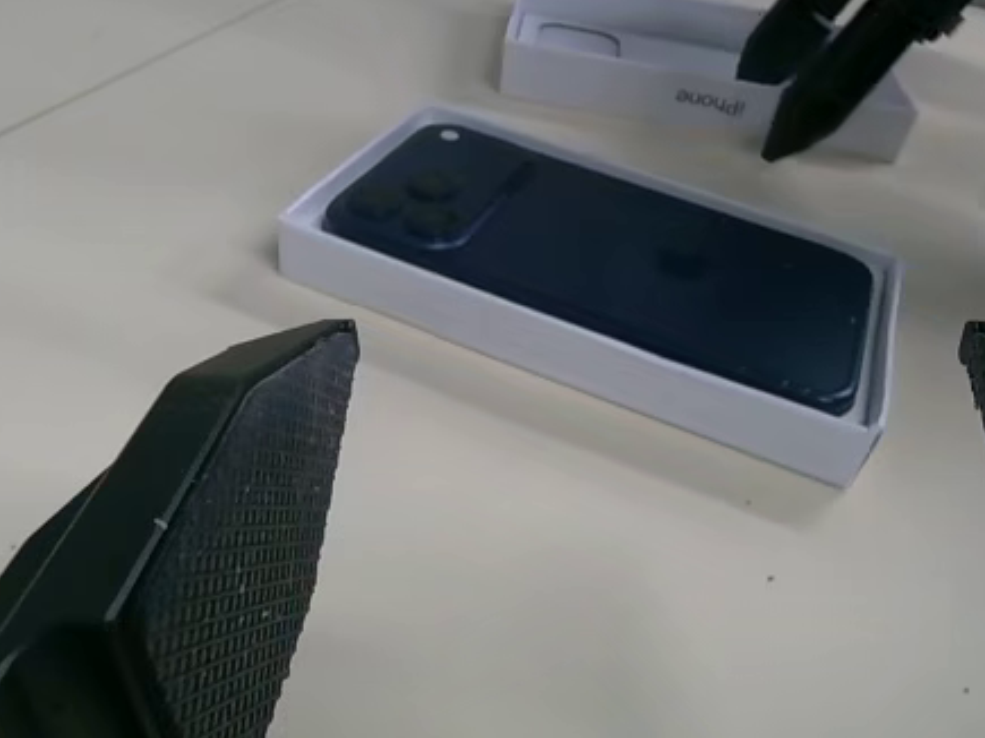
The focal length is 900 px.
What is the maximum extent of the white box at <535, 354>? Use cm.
I'd put the white box at <535, 354> at 16.7 centimetres.
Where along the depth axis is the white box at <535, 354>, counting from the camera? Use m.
The camera is 0.235 metres from the white box at <535, 354>.
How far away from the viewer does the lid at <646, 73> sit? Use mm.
Roughly 370 millimetres.
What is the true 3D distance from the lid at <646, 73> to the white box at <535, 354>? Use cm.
Just about 17.5 centimetres.
